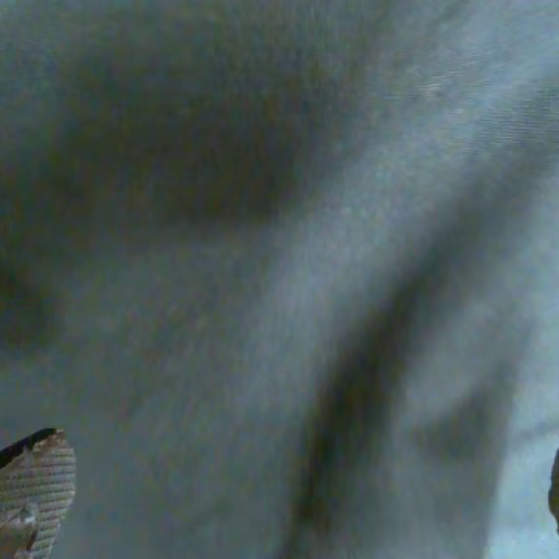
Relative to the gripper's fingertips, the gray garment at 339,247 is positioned 0.7 centimeters right, 2.3 centimeters up and 4.8 centimeters forward.
